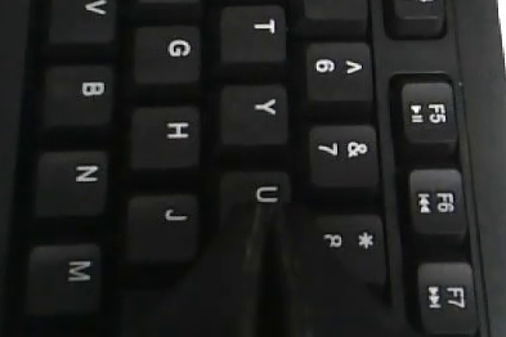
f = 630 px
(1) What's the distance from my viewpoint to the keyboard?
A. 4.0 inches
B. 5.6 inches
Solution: B
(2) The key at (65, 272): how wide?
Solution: 0.6 inches
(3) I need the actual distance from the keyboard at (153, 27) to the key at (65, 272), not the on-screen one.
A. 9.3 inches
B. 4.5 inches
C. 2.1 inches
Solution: C
